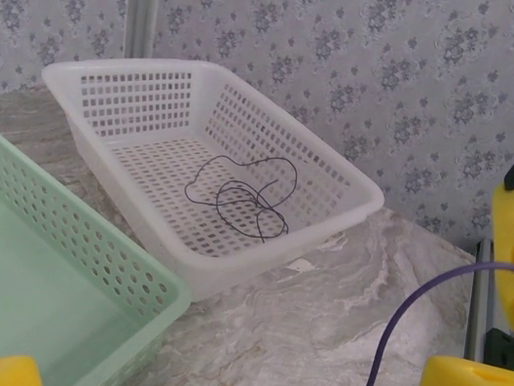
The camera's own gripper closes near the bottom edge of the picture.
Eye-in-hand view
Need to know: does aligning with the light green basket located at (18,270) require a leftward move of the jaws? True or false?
true

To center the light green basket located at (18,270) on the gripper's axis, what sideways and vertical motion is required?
left 19.4 centimeters, down 11.0 centimeters

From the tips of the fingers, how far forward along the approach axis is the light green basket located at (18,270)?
about 23.2 centimeters

